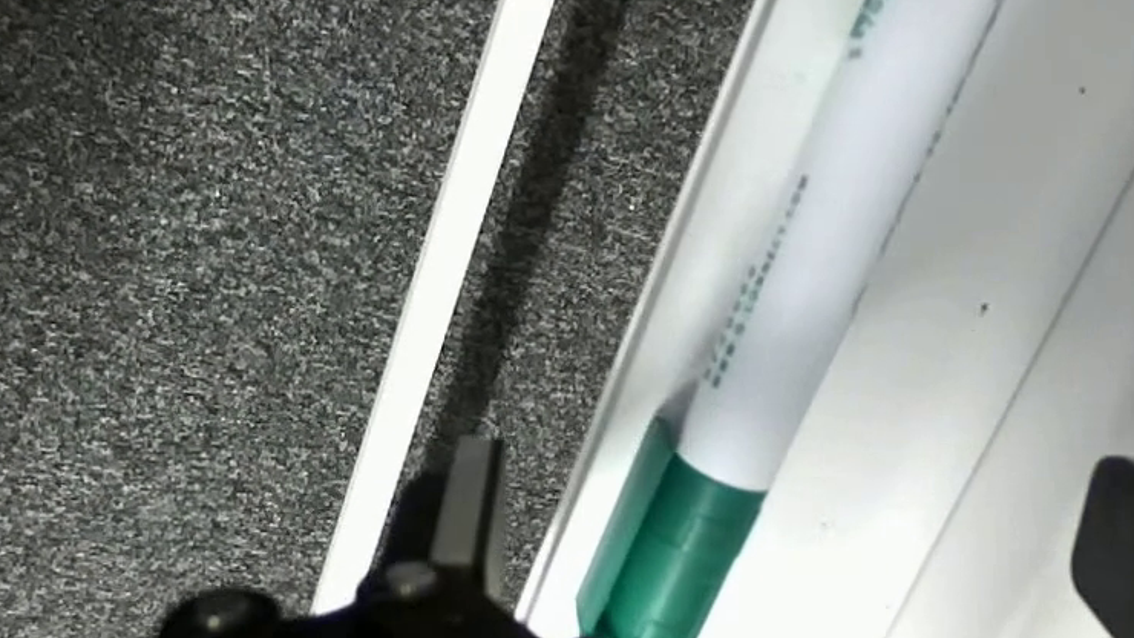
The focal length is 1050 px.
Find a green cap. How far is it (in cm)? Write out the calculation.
Position in the image: (687, 548)
Edges: (631, 543), (719, 588)
Span in pixels = √((719 − 631)² + (588 − 543)²) = 99 px
Real span ≈ 1.6 cm
Distance from the camera = focal length × real span ÷ span in pixels = 1050 × 1.6 ÷ 99 = 17.0 cm
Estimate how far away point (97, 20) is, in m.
0.706
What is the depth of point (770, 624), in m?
0.191
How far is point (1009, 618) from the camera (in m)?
0.186
